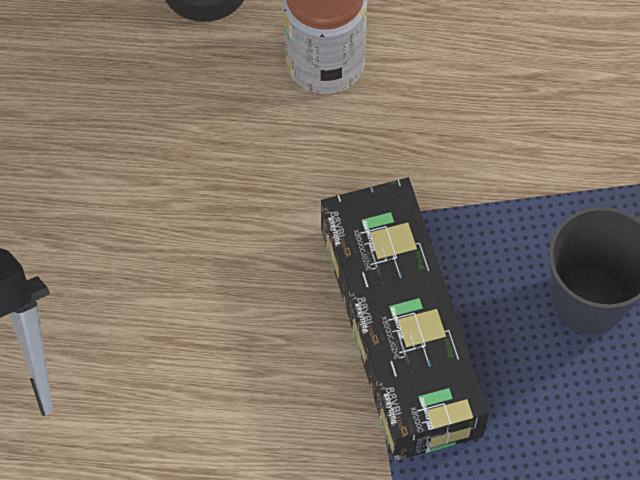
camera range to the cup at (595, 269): 149 cm.
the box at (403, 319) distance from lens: 141 cm.
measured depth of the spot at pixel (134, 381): 146 cm.
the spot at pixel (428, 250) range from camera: 144 cm.
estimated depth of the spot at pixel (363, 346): 143 cm.
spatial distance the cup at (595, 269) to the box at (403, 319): 19 cm.
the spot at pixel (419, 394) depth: 139 cm.
